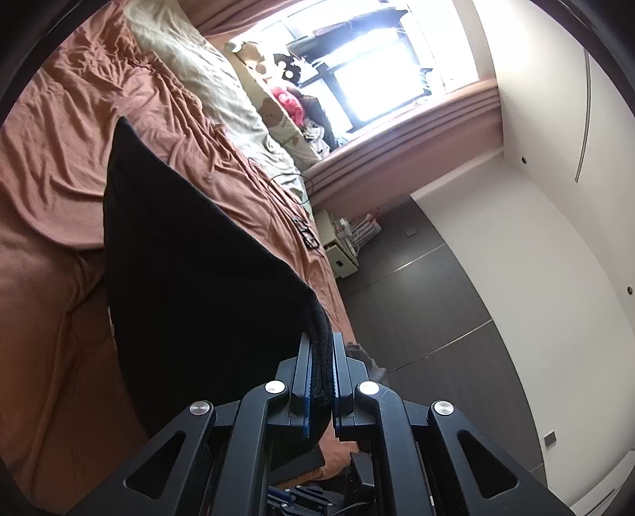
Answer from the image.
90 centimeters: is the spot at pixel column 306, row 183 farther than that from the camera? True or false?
True.

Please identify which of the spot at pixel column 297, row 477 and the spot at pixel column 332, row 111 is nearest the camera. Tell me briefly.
The nearer one is the spot at pixel column 297, row 477.

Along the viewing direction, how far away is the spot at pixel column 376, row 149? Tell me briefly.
Somewhere near 151.9 centimeters.

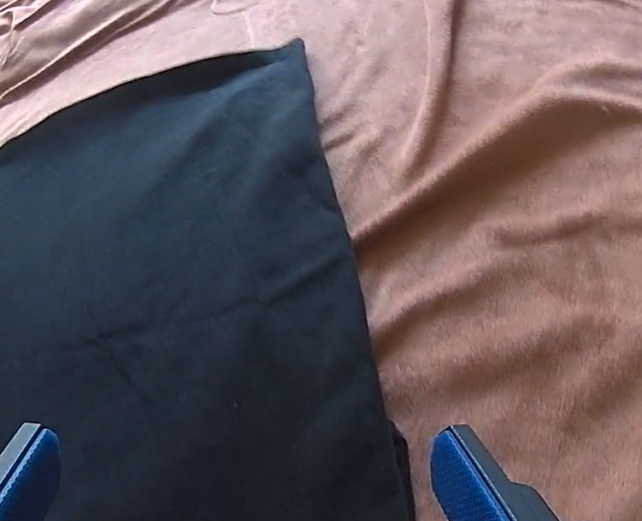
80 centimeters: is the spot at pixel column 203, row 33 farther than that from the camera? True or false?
False.

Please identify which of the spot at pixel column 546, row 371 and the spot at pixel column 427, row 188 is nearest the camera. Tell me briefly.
The nearer one is the spot at pixel column 546, row 371.

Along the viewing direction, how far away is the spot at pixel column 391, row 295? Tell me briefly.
Somewhere near 27.0 centimeters.

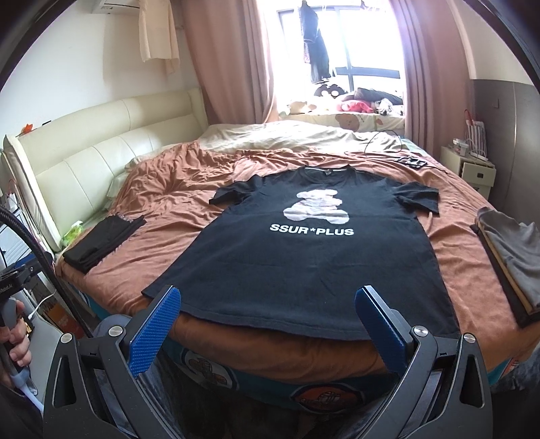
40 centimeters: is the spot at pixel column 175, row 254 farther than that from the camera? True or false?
True.

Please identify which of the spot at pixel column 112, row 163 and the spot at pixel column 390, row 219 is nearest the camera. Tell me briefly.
The nearer one is the spot at pixel column 390, row 219.

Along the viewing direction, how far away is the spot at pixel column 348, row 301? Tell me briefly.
Somewhere near 31.9 centimeters.

